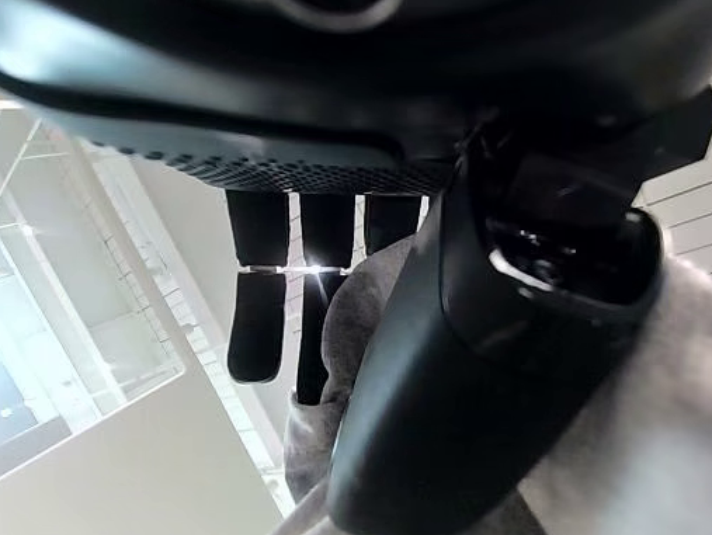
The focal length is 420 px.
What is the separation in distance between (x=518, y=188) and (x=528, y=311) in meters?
0.017

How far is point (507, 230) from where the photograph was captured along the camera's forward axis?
0.196 ft

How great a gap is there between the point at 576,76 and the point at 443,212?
0.079 ft

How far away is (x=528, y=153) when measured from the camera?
5.6 centimetres

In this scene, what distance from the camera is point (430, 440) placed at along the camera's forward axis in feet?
0.230

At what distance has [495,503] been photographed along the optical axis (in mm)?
75

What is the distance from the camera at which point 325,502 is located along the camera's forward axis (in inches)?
3.88

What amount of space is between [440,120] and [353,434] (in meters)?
0.058

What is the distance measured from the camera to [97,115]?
5.9 cm

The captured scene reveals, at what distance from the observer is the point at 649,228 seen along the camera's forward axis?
62 mm

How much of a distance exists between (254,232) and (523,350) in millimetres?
111

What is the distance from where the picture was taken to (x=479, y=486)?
2.85 inches

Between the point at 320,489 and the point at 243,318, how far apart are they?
0.228 feet

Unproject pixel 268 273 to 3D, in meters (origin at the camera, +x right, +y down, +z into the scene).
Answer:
(-0.031, 0.002, 0.157)

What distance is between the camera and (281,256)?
0.513ft

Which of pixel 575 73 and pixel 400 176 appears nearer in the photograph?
pixel 575 73

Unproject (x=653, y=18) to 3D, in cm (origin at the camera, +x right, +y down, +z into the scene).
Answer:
(3.3, -2.8, 4.6)

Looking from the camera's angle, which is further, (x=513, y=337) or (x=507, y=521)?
(x=507, y=521)

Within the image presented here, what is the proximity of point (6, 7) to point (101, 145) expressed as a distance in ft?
0.079

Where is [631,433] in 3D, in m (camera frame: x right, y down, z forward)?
(0.038, 0.023, 0.056)
